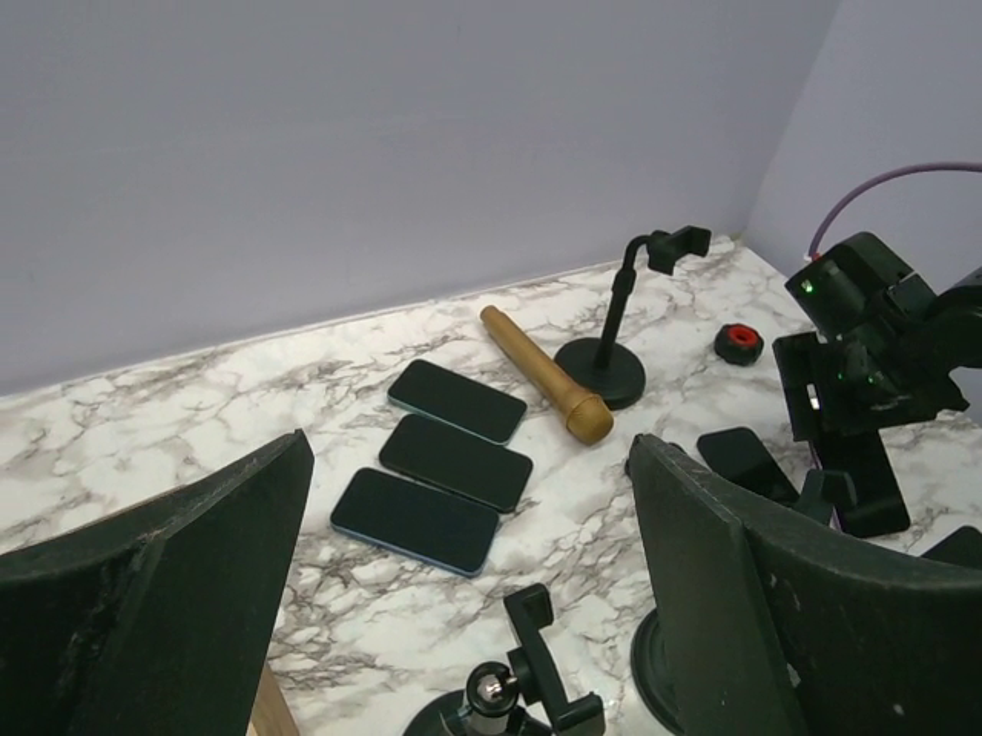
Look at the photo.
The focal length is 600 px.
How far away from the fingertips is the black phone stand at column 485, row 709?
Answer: 7.9 inches
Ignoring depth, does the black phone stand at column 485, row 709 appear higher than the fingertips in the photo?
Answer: no
